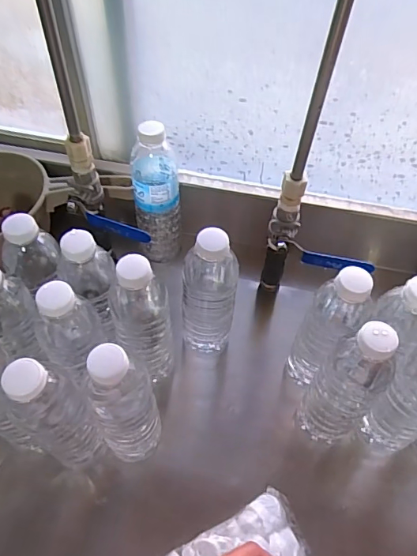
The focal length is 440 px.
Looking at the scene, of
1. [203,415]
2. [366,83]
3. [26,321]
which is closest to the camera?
[26,321]

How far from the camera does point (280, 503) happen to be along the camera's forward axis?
463 mm

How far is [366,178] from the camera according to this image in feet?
2.163

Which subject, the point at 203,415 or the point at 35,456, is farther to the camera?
the point at 203,415

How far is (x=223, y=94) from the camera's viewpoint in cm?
60.6

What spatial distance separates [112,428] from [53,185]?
1.081ft

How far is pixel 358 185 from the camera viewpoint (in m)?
0.673

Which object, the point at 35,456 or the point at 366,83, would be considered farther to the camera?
the point at 366,83

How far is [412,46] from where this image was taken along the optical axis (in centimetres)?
50.7

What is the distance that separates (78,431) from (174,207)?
0.988ft

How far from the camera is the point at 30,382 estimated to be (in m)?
0.334

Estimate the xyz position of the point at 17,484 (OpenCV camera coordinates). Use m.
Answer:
(-0.211, 0.229, 0.489)

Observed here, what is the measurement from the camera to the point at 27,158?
0.629 meters

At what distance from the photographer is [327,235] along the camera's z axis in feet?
2.728

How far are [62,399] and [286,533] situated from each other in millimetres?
274

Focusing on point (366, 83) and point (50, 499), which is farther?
point (366, 83)

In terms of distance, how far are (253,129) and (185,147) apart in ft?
0.375

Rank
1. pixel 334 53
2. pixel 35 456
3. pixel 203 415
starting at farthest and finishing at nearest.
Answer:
pixel 203 415 > pixel 35 456 > pixel 334 53

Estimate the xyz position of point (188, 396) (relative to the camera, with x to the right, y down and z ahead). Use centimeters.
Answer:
(-2.7, 16.0, 60.0)

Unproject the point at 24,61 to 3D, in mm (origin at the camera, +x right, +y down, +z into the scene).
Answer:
(-288, -337, 688)

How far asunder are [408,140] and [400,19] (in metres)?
0.157

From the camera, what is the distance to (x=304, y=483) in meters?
0.496

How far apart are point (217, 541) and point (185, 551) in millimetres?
32
